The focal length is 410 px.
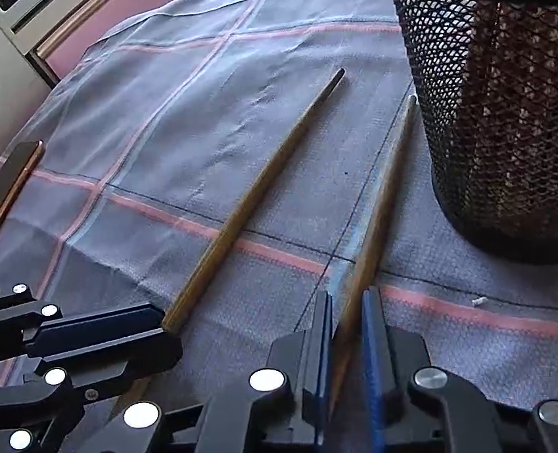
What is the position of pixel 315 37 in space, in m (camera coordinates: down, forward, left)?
(-0.118, 0.232, -0.020)

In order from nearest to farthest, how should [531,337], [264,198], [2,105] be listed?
[531,337], [264,198], [2,105]

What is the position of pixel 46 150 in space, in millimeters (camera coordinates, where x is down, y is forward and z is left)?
(-68, 338, 227)

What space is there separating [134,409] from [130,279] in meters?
0.12

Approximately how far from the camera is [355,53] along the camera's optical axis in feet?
0.68

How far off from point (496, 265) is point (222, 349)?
0.333 ft

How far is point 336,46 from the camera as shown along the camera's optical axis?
8.58 inches

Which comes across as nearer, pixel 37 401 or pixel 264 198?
pixel 37 401

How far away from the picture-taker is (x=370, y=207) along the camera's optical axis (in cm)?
15.1

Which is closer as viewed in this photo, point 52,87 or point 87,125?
point 87,125

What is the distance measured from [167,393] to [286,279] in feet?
0.22

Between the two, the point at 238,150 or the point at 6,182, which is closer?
the point at 238,150

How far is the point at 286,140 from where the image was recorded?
189mm

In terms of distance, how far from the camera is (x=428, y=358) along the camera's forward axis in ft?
0.29

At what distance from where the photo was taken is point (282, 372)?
3.31 inches

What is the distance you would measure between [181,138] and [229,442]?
19.6 cm

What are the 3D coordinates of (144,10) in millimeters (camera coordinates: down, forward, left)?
(-426, 703, 288)

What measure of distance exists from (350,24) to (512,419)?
0.23 meters

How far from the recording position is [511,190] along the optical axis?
0.10 metres

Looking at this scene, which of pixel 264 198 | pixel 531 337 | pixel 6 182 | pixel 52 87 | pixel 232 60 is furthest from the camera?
pixel 52 87

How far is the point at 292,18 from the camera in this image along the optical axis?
260 mm

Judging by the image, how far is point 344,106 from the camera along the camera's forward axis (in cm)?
18.8

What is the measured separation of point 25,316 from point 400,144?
0.17 m
